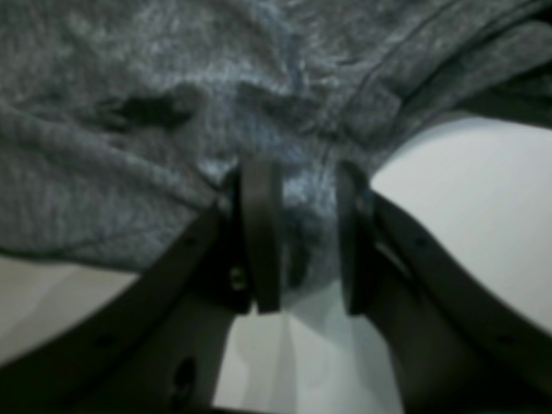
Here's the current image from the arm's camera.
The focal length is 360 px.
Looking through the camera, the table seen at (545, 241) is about 140 millimetres away.
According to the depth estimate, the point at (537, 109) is 138 millimetres from the camera.
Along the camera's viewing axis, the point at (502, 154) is 142 millimetres out.
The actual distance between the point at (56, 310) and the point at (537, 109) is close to 209 millimetres.
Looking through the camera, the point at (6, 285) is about 153 millimetres away.
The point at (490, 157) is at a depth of 142 millimetres.
